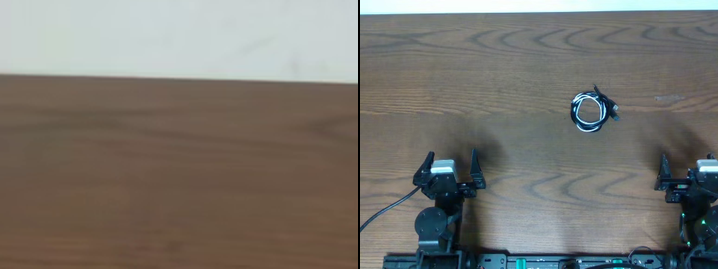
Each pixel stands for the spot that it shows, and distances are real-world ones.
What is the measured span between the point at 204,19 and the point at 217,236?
0.276 meters

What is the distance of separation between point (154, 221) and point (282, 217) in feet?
0.287

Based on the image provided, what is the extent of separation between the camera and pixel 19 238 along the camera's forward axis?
424 mm

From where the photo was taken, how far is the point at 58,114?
59.3 cm

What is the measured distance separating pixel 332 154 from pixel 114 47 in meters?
0.274

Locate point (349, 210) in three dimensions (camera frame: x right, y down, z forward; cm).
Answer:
(11.8, 5.3, 40.6)

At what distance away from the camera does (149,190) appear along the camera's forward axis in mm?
460

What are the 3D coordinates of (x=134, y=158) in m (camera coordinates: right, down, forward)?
(-0.033, 0.020, 0.506)

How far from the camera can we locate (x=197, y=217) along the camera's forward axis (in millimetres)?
421

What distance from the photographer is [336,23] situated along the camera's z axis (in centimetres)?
57.4

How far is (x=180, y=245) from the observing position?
1.297 ft

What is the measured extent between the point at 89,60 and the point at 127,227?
283 millimetres

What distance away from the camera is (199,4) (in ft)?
1.980

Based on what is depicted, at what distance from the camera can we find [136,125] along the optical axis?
55.8cm

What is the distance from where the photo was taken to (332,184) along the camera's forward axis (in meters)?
0.437

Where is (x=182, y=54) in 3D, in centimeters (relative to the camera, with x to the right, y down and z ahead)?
(0.7, -8.0, 63.2)
